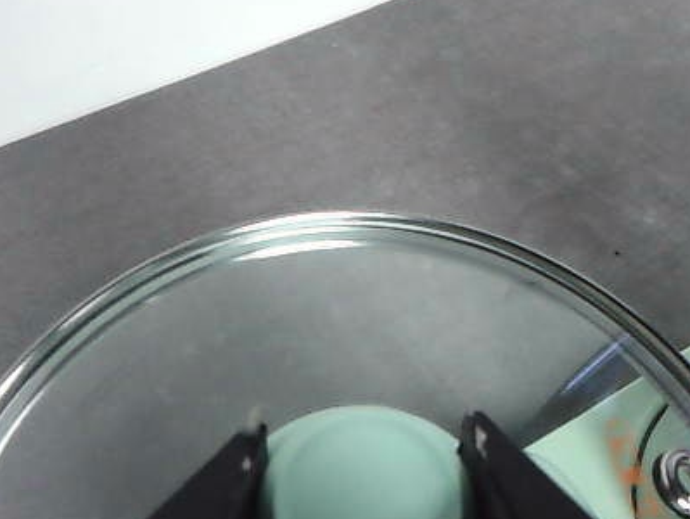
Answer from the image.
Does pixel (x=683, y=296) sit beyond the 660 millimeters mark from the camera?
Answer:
no
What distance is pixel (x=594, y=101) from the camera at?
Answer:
I'd estimate 576 millimeters.
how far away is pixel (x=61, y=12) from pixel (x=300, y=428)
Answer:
Around 467 millimeters.
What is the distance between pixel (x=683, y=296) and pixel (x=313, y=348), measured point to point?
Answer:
Looks like 380 millimeters.
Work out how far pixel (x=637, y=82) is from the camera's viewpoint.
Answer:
Roughly 587 millimeters from the viewpoint.
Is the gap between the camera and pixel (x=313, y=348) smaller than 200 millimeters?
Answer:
yes
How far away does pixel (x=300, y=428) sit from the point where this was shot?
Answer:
Its depth is about 109 millimeters.
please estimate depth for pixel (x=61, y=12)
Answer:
It's 504 millimeters away.
